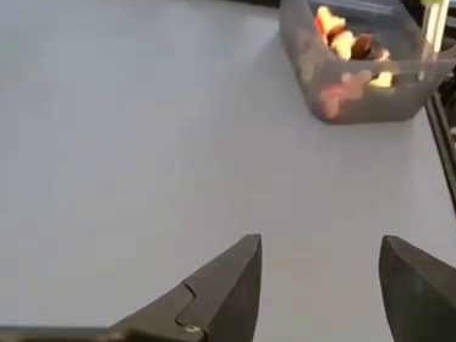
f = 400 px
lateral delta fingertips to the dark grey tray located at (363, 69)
right: 6.4 centimetres

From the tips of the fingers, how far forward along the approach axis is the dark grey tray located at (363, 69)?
25.9 centimetres

